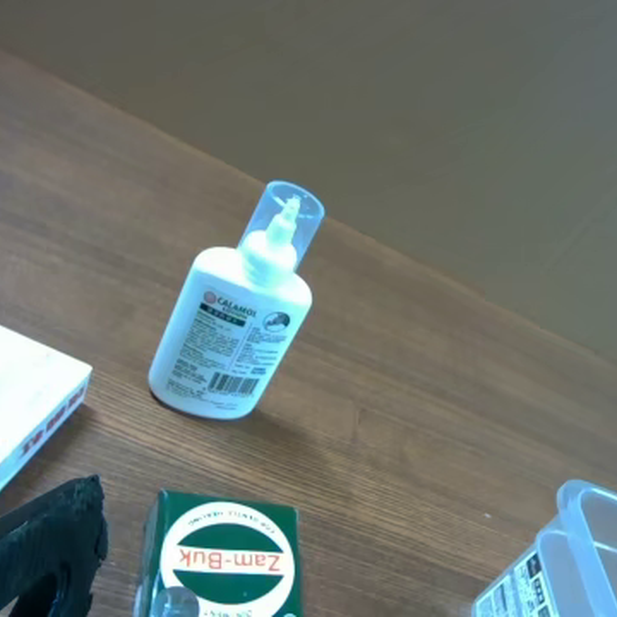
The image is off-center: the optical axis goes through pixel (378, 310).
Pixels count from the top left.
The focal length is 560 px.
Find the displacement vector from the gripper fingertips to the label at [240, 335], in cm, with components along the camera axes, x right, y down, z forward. (-6.9, -2.1, 18.6)
